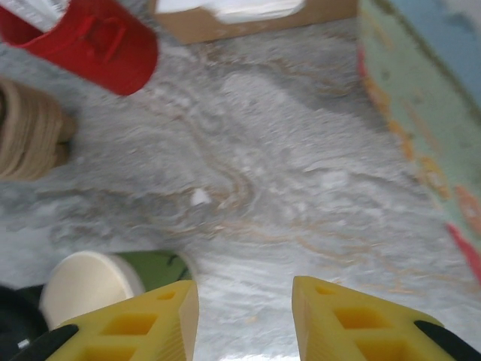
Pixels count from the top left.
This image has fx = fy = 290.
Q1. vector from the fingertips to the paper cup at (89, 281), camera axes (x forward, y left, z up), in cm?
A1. 12.0, 11.3, -3.8

